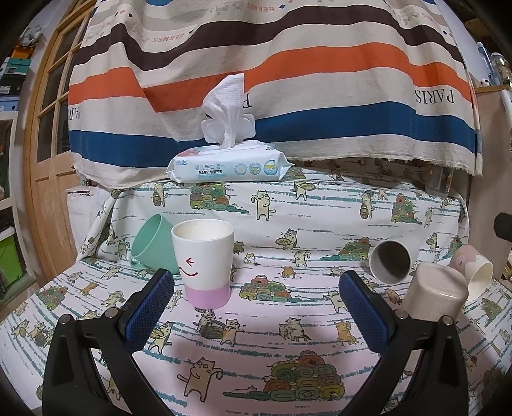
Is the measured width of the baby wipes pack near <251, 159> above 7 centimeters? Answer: No.
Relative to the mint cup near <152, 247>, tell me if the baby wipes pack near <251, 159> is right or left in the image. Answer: Right.
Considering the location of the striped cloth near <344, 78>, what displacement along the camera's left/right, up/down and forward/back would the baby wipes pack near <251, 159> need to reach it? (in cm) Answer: 18.2 centimeters to the right; 17.7 centimeters up; 2.3 centimeters back.
